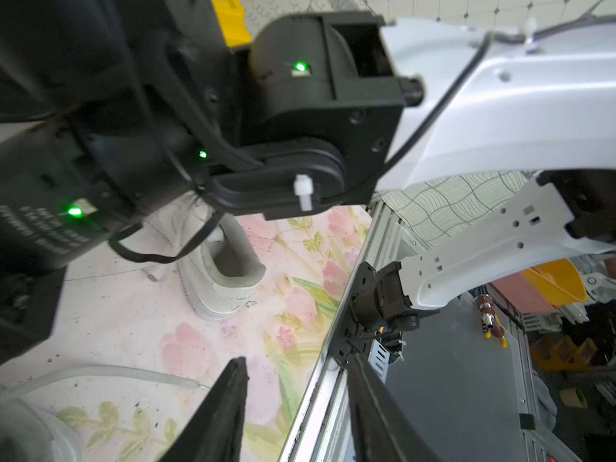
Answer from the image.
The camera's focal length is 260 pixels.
what depth is pixel x=520, y=196 at
I need it in cm.

Seen from the camera, pixel x=520, y=196 lies at a depth of 24.4 cm.

Please report the distance between the lens and pixel x=544, y=216. I need it in cm.

The camera is separated from pixel x=544, y=216 by 22.5 cm.

farther from camera: pixel x=512, y=59 or pixel x=525, y=223?

Between pixel x=512, y=59 and pixel x=525, y=223, the greater distance from the camera belongs to pixel x=525, y=223.

